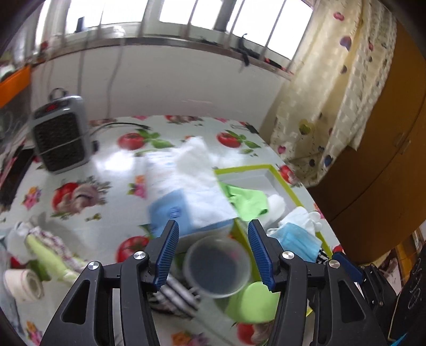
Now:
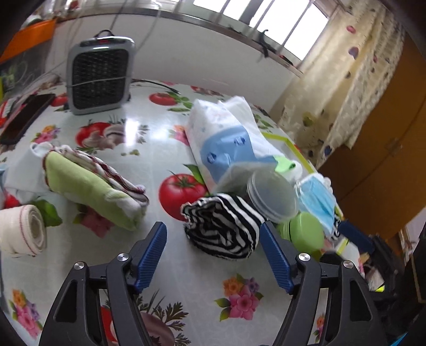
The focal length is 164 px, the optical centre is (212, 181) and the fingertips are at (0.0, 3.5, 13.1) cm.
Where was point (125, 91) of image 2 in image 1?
[85, 149]
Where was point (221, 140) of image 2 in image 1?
[159, 210]
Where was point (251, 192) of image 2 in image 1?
[186, 270]
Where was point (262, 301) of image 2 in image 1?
out of view
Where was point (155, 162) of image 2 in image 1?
[114, 225]
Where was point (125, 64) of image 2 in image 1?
[75, 125]
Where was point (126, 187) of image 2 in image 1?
[75, 269]
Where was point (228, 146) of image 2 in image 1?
[165, 217]
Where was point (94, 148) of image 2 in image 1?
[65, 214]
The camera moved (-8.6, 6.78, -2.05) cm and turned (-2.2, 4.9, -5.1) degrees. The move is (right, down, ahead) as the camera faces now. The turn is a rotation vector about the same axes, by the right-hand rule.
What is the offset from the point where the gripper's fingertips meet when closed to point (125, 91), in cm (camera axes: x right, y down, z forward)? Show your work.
Match in image 1: (85, 149)
Lens distortion: too large to triangulate
Depth ≈ 22.0 cm
Right of the camera ≈ -14.8 cm
Down from the camera ≈ -15.2 cm
From the fingertips = (right, down, depth) − fingertips = (-14.8, -15.2, 22.0) − (0.0, 3.5, 13.1) = (-14.8, -18.7, 8.9) cm
Would closing now pinch that exact spot? no
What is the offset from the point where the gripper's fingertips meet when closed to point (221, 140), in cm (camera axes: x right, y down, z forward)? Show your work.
Match in image 1: (159, 210)
Lens distortion: small
With the camera's turn undone = (159, 210) rotated by (2.2, -4.9, 5.1) degrees = (141, 199)
Disparity in x = 141 − 221 = -80 px
Pixels from centre = 141 − 212 = -71 px
Depth = (focal length × move right − pixels from centre × move ahead) ÷ disparity = (164 × (-8.6) − (-71) × (-2.05)) ÷ (-80) = (-1410.4 − 145.55) ÷ (-80) = -1555.95 ÷ (-80) = 19.4 cm
Right of the camera = (x − centre x) × depth ÷ focal length = (221 − 212) × 19.4 ÷ 164 = 1.1 cm
Down from the camera = (y − centre y) × depth ÷ focal length = (140 − 181) × 19.4 ÷ 164 = -4.8 cm
From the fingertips = (right, down, depth) − fingertips = (1.1, -4.8, 19.4) − (0.0, 3.5, 13.1) = (1.1, -8.3, 6.3) cm
Would closing now pinch that exact spot? no
